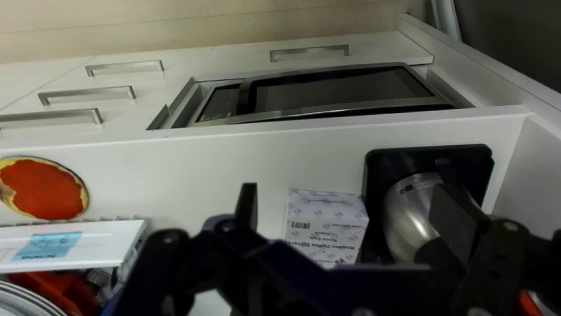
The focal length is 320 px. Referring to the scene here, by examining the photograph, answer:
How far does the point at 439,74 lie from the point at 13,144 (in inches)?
38.26

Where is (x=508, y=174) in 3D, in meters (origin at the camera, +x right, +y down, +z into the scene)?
(0.410, 0.028, 0.587)

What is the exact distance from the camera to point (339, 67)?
2.901ft

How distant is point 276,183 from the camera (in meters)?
0.612

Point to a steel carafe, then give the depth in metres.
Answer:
(410, 219), 0.525 metres

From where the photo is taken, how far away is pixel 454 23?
111.2cm

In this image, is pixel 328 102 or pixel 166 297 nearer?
pixel 166 297

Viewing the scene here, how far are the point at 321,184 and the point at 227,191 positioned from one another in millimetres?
181

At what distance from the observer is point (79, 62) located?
1.229 metres

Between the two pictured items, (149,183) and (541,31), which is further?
(541,31)

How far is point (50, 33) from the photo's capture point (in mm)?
1338

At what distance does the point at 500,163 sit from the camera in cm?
58.5

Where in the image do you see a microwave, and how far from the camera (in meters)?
(333, 91), 0.769 meters

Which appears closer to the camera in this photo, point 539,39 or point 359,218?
point 359,218

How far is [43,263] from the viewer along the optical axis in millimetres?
545

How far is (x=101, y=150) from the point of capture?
22.85 inches

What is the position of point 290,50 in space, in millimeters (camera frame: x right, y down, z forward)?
(23, -348, 1035)

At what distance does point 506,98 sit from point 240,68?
694 mm

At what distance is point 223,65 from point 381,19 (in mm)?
683
